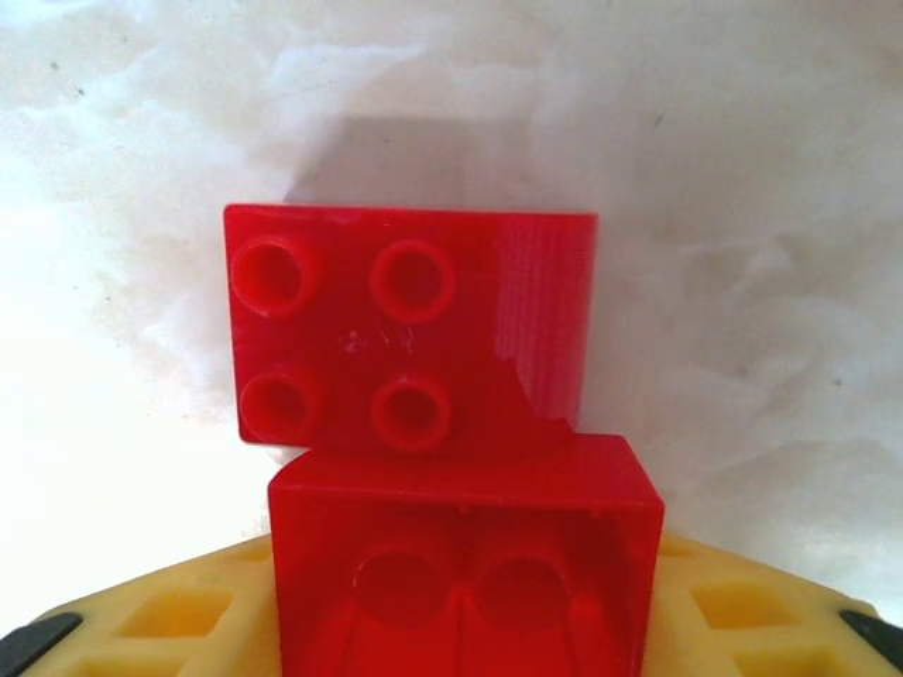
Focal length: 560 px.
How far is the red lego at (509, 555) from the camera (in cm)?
7.2
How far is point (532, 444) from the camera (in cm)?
7.5
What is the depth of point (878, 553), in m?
0.092
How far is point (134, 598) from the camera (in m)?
0.067
